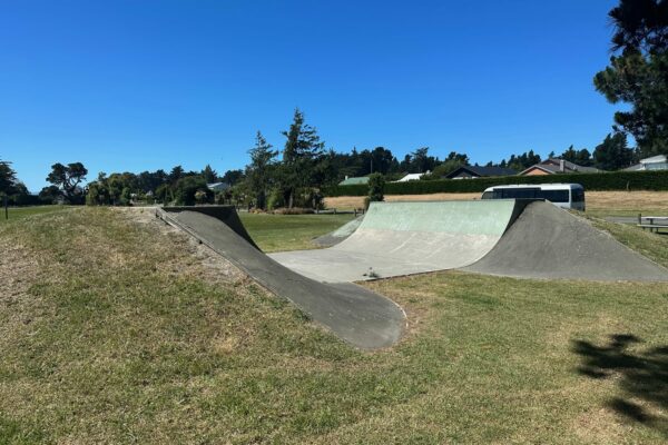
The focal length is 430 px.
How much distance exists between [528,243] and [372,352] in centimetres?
792

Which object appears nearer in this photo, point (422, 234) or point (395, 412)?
point (395, 412)

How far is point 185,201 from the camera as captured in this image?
5244 centimetres

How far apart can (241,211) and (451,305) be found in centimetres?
4701

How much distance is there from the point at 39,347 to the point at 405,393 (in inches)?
128

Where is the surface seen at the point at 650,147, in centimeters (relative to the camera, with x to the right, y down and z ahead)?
(917, -218, 1238)

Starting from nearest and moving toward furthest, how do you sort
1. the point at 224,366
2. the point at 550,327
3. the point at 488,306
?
the point at 224,366 < the point at 550,327 < the point at 488,306

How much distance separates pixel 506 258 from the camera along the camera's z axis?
34.5 ft

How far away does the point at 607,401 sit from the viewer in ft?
11.6

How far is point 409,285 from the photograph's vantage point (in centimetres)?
832

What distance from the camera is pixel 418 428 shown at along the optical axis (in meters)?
3.03

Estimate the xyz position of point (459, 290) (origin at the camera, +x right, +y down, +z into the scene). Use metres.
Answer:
(2.28, 1.25, 7.79)

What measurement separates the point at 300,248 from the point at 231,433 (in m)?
11.8

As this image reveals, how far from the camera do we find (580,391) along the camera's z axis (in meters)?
3.73

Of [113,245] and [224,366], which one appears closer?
[224,366]

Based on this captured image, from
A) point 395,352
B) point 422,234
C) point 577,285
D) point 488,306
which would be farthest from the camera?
point 422,234

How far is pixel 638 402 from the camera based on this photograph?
3.50 meters

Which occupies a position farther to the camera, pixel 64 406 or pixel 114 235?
pixel 114 235

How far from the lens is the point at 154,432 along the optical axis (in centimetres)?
285

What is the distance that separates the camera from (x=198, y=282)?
5.19m

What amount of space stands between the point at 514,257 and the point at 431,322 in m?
5.61

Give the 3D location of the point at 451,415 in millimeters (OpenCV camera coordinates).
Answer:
(887, 1459, 3229)

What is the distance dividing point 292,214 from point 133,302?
37279mm
